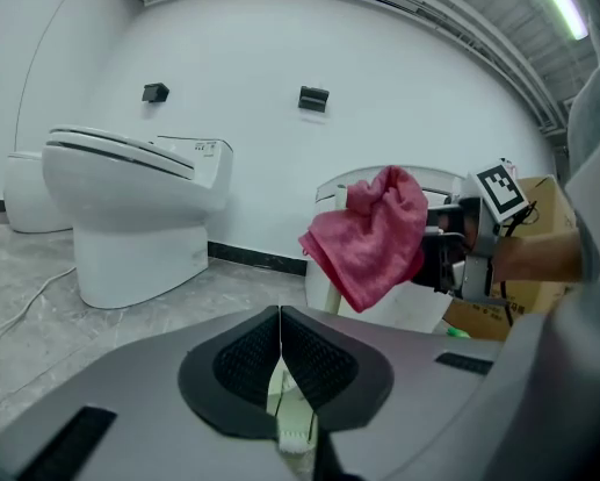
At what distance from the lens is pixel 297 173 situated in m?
0.953

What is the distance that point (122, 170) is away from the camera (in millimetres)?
229

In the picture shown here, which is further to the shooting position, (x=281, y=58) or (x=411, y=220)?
(x=281, y=58)

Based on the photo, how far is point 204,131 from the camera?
2.812 feet

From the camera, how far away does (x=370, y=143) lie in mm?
962

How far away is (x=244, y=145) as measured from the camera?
2.946 ft

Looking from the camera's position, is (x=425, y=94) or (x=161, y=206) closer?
(x=161, y=206)

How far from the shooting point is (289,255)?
3.349 ft

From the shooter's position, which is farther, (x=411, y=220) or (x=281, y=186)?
(x=281, y=186)

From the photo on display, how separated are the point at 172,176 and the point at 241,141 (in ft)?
2.200

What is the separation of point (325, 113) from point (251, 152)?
522 millimetres

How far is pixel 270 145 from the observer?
91.3 centimetres

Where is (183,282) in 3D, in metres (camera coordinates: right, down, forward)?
(-0.452, 0.178, 0.601)

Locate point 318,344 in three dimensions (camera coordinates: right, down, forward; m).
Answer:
(0.009, 0.046, 0.073)

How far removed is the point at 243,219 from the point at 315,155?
564 millimetres

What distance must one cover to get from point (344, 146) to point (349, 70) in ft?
1.990

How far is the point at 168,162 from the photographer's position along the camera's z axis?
33.8 cm
